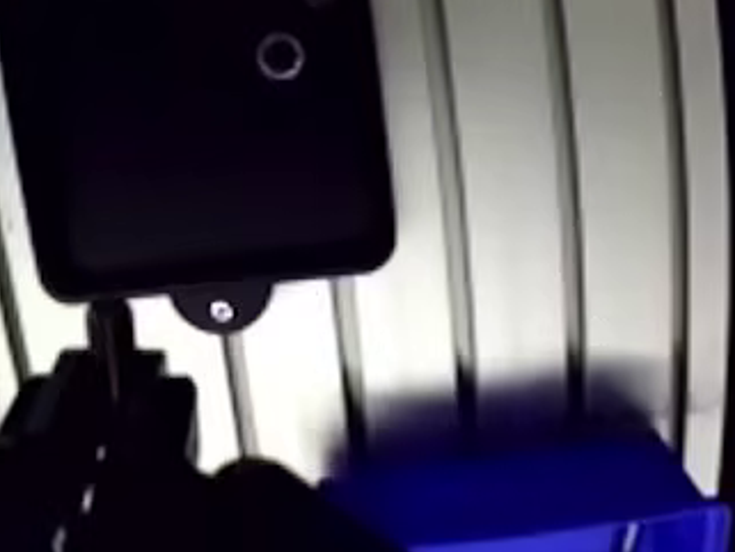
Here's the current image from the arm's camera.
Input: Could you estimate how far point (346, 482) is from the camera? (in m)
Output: ~0.38 m
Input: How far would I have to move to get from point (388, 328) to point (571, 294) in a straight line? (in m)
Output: ~0.08 m
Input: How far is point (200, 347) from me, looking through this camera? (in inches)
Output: ~15 in
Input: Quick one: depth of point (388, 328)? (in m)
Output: ~0.38 m
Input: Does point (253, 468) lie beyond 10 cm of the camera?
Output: yes
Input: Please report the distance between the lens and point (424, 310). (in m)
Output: ~0.37 m
